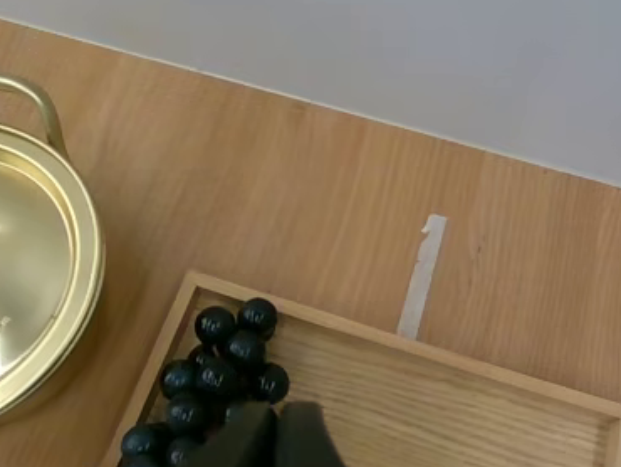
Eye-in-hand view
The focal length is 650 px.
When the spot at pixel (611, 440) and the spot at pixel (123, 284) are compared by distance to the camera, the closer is the spot at pixel (611, 440).
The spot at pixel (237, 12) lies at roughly 399 millimeters from the camera.
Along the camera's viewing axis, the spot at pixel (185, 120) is 451 millimeters out.
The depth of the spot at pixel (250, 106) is 455 millimeters.
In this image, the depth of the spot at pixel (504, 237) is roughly 408 millimeters.
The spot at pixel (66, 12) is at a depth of 459 millimeters.
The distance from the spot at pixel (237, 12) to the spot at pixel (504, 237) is 215 millimeters.
